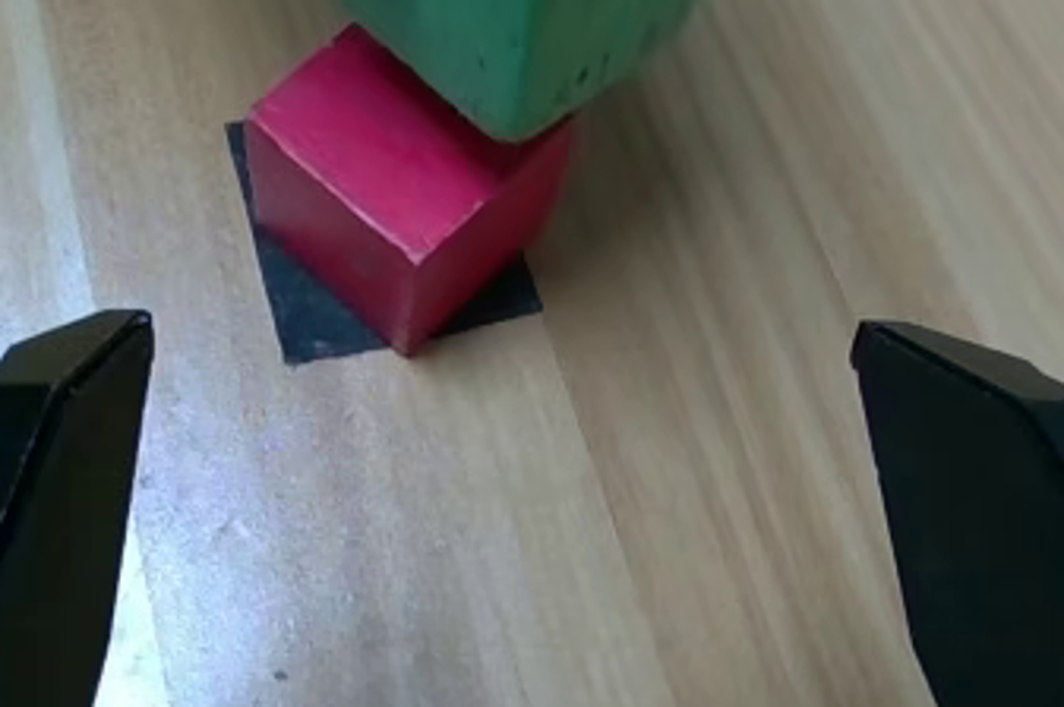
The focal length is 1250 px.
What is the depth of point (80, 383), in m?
0.105
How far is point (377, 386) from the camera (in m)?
0.225
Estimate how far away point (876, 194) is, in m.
0.242
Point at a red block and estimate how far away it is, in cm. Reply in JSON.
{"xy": [386, 190], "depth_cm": 20.0}
